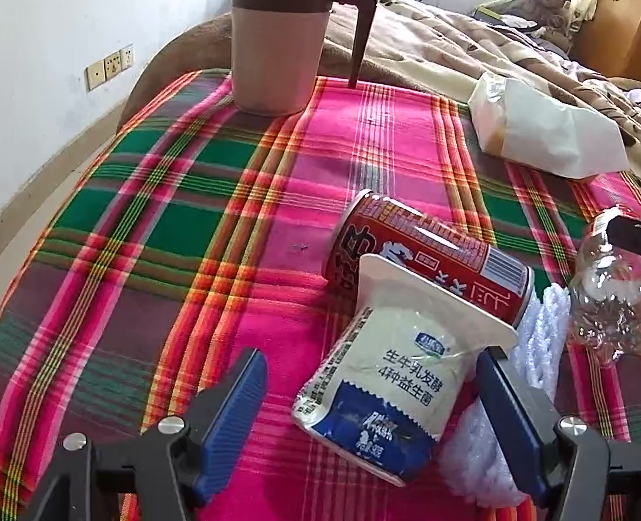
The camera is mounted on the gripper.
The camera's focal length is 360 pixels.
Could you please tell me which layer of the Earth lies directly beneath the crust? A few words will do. The mantle
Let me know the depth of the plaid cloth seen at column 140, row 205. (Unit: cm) About 19.9 cm.
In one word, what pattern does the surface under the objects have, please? Plaid
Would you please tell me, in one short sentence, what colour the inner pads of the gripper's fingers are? The inner pads are dark blue.
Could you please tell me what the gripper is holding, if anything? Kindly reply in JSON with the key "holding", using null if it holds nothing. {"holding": null}
